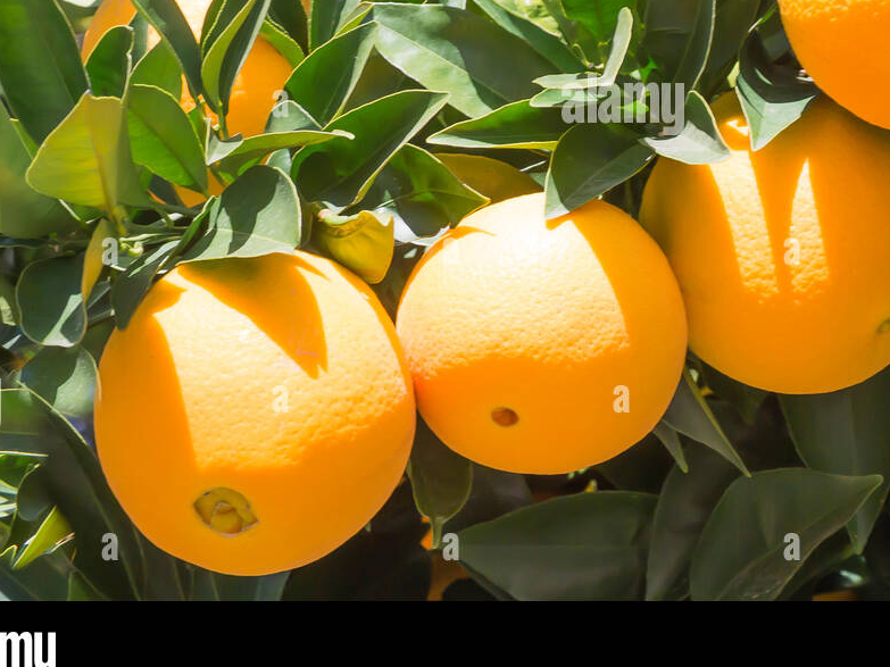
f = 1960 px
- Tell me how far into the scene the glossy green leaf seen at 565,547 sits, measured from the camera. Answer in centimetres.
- 54.9cm
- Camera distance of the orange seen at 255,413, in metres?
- 0.453m
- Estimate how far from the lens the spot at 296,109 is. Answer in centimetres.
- 48.9cm
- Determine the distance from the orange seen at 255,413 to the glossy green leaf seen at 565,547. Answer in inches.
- 5.0in
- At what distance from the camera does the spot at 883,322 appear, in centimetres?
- 48.6cm
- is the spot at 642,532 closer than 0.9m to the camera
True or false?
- True
